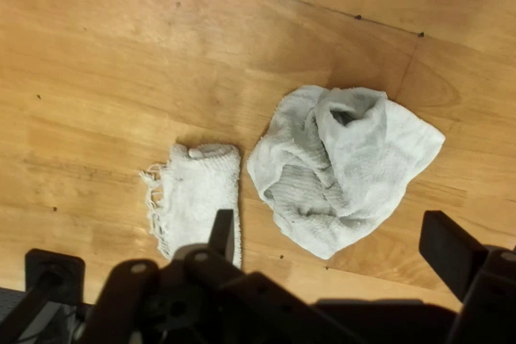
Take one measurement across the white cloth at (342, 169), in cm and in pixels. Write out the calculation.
Actual size: about 17.5 cm
Edges: (272, 119), (396, 207)
Size in the image = sqrt((396 - 272)^2 + (207 - 119)^2) = 152 px
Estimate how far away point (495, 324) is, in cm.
7.8
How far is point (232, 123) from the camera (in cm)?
39.4
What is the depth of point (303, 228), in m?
0.375
